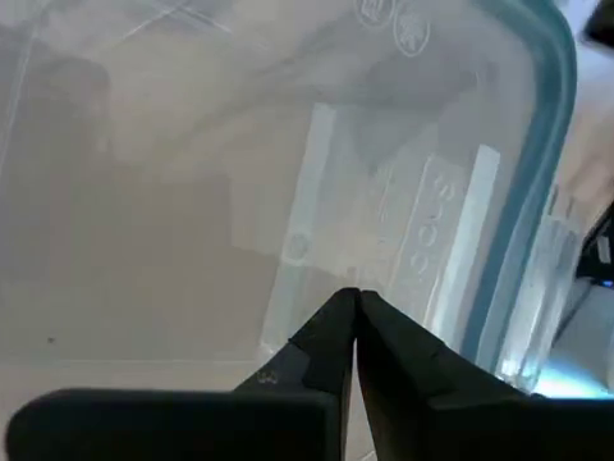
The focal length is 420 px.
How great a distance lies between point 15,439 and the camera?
0.121 ft

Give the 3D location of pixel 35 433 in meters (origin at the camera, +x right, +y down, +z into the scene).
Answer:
(-0.025, 0.018, 0.036)

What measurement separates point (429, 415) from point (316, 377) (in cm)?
1.7

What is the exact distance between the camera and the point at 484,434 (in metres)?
0.038

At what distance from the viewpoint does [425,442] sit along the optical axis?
53mm

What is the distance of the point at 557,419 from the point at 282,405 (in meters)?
0.023

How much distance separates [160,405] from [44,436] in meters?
0.012

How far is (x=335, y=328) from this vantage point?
0.079m

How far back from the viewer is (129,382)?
5.97 inches

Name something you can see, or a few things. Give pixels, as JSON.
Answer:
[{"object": "clear container", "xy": [142, 192]}]

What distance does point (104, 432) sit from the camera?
0.036 meters

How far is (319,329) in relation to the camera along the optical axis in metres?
0.079

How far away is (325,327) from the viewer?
8.0 cm

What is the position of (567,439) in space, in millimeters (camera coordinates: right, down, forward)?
(22, 18, 35)
